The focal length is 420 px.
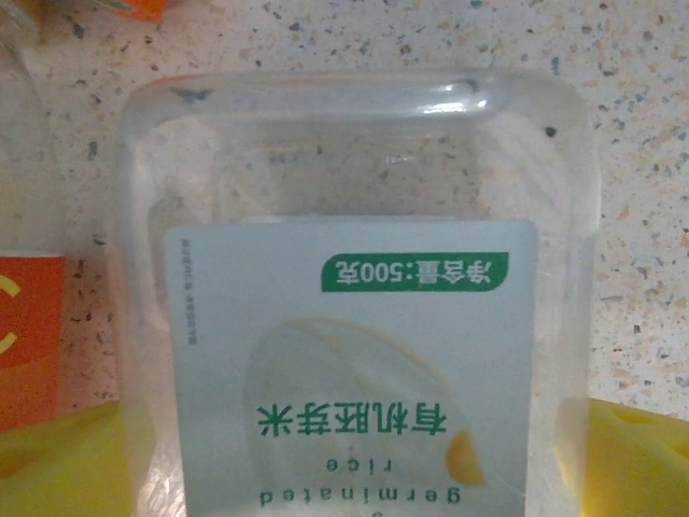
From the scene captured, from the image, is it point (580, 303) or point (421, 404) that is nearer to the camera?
point (421, 404)

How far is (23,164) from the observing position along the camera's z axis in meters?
0.120

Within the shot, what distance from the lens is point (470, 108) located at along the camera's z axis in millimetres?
116

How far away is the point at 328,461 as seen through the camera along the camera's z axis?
7.2 centimetres

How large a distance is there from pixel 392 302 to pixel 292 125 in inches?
2.75

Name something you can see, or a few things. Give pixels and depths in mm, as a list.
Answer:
- white-label bottle [350,323]: 69 mm

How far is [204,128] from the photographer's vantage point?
0.118 m

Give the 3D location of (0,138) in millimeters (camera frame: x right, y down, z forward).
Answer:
(-98, -35, 119)

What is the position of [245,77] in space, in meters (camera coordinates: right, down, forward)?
(-0.028, -0.051, 0.116)

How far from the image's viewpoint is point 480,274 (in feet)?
0.222

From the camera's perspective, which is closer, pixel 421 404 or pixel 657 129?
pixel 421 404

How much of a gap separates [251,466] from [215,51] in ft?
0.343

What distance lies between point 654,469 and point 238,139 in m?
0.115

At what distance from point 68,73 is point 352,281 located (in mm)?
108

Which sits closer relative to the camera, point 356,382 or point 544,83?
point 356,382

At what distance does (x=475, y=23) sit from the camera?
113 mm

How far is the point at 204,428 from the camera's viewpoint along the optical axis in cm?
7.1

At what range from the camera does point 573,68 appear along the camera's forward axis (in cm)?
11.4
